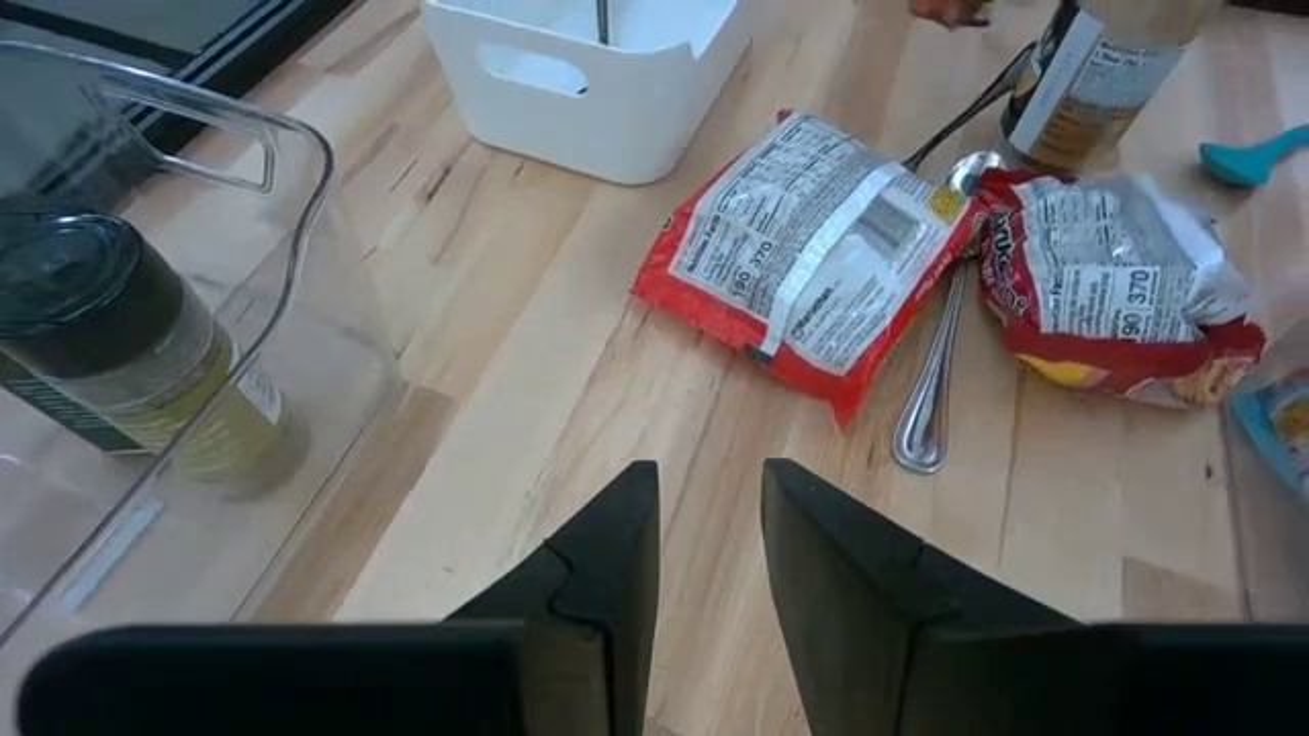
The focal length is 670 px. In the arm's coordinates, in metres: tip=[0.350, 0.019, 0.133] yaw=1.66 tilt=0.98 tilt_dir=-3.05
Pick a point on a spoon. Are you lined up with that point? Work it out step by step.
Spoon: pixel (1238, 164)
Going straight down, the gripper lands at: (688, 678)
Offset right in the image ~ 0.297 m
Offset up in the image ~ 0.249 m
Image right, in the arm's axes = (cos(yaw), sin(yaw)) = (cos(1.66), sin(1.66)) = (-0.089, 0.996)
Image up, in the arm's axes = (-sin(yaw), cos(yaw)) = (-0.996, -0.089)
Move = offset right * image right + offset up * image up = 0.297 * (-0.089, 0.996) + 0.249 * (-0.996, -0.089) = (-0.274, 0.274) m
Target = tip + move = (0.350, 0.019) + (-0.274, 0.274) = (0.076, 0.293) m
Distance to move = sqrt((-0.274)**2 + 0.274**2) = 0.387 m
Lined up (within 0.02 m)? 0.387 >= 0.02, so no
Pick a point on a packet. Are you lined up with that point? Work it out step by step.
Packet: pixel (802, 254)
Going straight down, the gripper lands at: (688, 678)
Offset right in the image ~ 0.047 m
Offset up in the image ~ 0.149 m
Image right, in the arm's axes = (cos(yaw), sin(yaw)) = (cos(1.66), sin(1.66)) = (-0.089, 0.996)
Image up, in the arm's axes = (-sin(yaw), cos(yaw)) = (-0.996, -0.089)
Move = offset right * image right + offset up * image up = 0.047 * (-0.089, 0.996) + 0.149 * (-0.996, -0.089) = (-0.153, 0.034) m
Target = tip + move = (0.350, 0.019) + (-0.153, 0.034) = (0.197, 0.053) m
Distance to move = sqrt((-0.153)**2 + 0.034**2) = 0.157 m
Lined up (within 0.02 m)? 0.157 >= 0.02, so no
